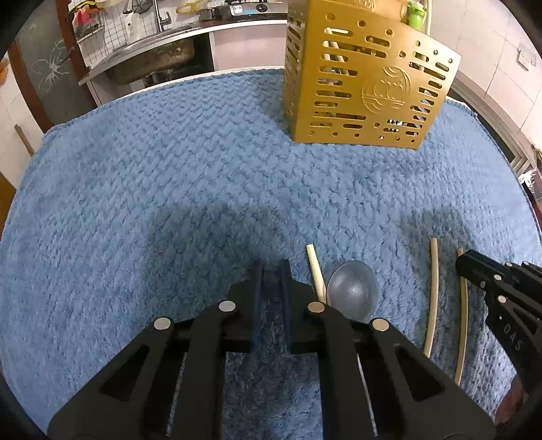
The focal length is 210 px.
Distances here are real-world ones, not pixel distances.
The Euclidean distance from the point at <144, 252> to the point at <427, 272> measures 211 mm.
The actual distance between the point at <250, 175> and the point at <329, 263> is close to 89 mm.
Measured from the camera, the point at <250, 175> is 162 mm away.
